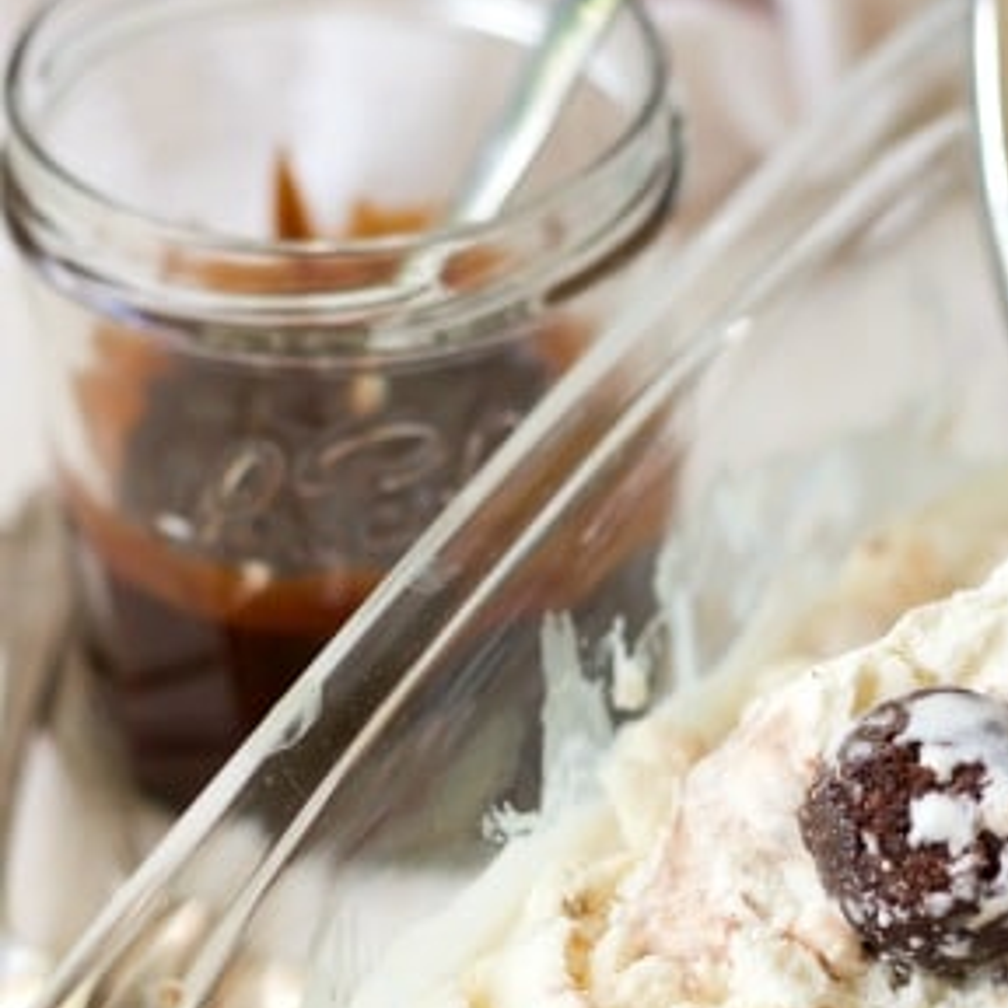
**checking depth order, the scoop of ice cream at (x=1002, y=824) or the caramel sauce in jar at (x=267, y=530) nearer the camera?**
The scoop of ice cream

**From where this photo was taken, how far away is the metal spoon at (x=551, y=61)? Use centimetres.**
Approx. 53.0 centimetres

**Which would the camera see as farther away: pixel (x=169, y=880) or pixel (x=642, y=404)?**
Pixel (x=642, y=404)

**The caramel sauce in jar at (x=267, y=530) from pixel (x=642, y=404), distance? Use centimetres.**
Approx. 5.0 centimetres

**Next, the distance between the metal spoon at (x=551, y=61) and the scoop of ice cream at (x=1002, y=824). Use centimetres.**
Approx. 16.6 centimetres

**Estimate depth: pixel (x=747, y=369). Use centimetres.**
Approx. 49.6 centimetres

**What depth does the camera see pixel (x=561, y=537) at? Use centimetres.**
Approx. 46.1 centimetres

